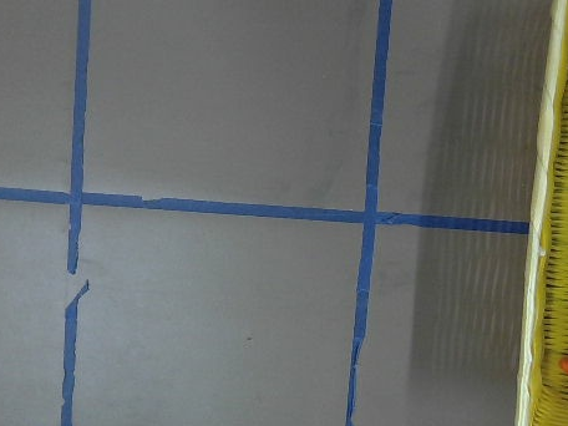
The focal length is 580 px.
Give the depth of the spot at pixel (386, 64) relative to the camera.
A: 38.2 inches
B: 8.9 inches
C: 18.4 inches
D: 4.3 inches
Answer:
C
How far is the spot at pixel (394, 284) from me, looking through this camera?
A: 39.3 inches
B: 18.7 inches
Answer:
B
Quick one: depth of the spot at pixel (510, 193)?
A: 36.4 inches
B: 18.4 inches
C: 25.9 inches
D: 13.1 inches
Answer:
B
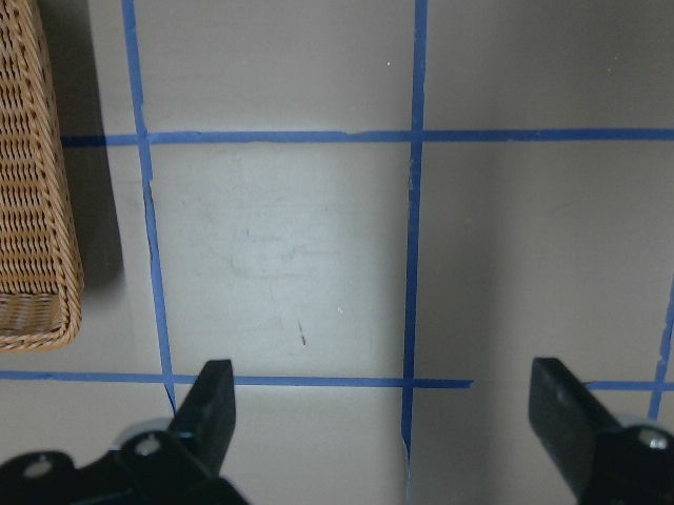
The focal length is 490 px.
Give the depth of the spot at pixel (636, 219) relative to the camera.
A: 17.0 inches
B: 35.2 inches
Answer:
A
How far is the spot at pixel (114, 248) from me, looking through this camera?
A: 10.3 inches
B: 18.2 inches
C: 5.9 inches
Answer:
B
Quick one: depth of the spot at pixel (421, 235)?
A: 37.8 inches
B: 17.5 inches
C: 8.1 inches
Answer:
B
